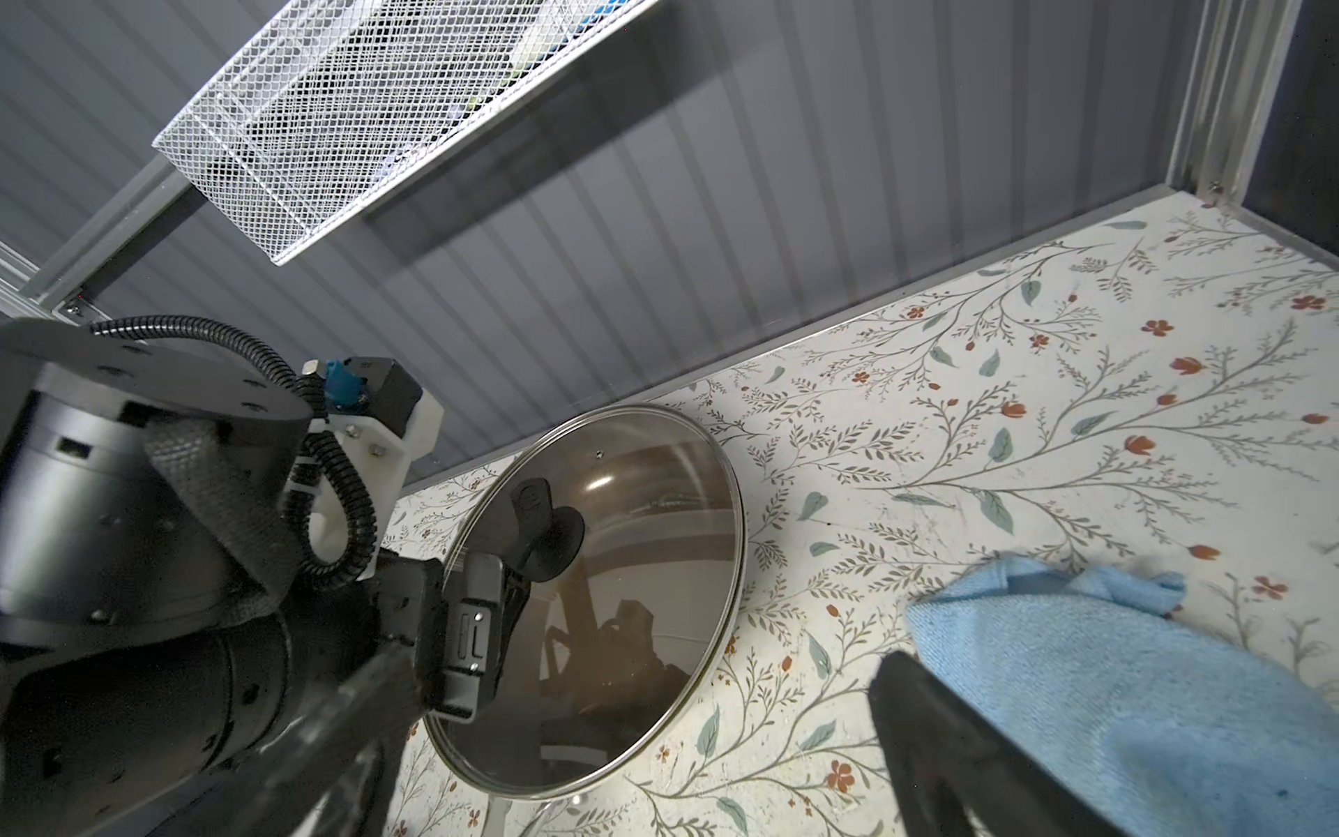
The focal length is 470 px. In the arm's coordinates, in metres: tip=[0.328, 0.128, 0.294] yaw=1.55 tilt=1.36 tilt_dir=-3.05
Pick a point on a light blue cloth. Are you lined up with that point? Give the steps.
Light blue cloth: at (1178, 730)
Where the gripper would land, going straight down: below the image
Offset right in the image ≈ 0.139 m
Offset up in the image ≈ 0.033 m
Image right, in the arm's axes = (cos(yaw), sin(yaw)) = (cos(1.55), sin(1.55)) = (0.021, 1.000)
Image up, in the arm's axes = (-sin(yaw), cos(yaw)) = (-1.000, 0.021)
Move = offset right · image right + offset up · image up = 0.139 · (0.021, 1.000) + 0.033 · (-1.000, 0.021) = (-0.030, 0.140) m
Target = tip + move = (0.328, 0.128) + (-0.030, 0.140) = (0.298, 0.268) m
Length of the move = √((-0.030)² + 0.140²) = 0.143 m
Lined up (within 0.02 m)? 0.143 ≥ 0.02, so no
